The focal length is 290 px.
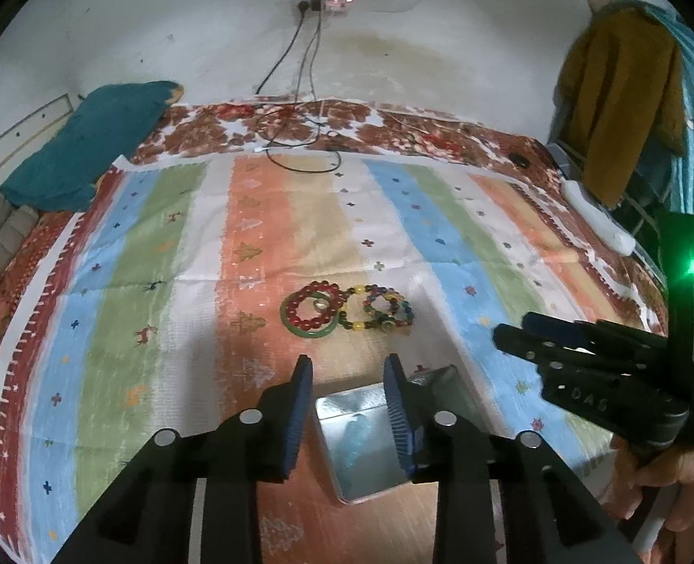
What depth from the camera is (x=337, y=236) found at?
0.461 metres

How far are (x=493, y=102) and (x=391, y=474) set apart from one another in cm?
131.5

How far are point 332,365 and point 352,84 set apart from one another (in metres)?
0.956

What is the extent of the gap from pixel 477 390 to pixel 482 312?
13.5 cm

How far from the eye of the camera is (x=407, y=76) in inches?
33.32

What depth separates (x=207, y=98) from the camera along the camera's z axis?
77.3 cm

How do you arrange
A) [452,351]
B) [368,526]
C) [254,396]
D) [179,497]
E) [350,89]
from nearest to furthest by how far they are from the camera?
[179,497] → [368,526] → [254,396] → [452,351] → [350,89]

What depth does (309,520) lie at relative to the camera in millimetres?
184

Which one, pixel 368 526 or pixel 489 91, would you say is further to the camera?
pixel 489 91

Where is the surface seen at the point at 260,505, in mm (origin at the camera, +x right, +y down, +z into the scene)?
(-75, 190, 185)

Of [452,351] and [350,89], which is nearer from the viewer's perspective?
[452,351]

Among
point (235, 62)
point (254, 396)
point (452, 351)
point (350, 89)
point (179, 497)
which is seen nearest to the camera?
point (179, 497)

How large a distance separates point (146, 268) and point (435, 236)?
0.482 metres

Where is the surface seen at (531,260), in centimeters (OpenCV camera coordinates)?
(39.3, -5.0, 52.8)

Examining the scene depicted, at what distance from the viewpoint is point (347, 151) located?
0.718 m

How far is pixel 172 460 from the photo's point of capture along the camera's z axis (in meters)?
0.052

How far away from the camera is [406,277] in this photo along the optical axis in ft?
1.373

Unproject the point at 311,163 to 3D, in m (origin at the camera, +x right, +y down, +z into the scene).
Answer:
(-0.082, -0.275, 0.629)

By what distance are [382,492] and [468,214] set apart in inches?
23.11

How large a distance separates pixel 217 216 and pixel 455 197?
530 millimetres

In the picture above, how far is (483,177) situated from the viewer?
2.606ft

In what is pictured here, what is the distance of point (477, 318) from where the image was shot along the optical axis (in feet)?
1.273

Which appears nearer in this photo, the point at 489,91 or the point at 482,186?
the point at 482,186
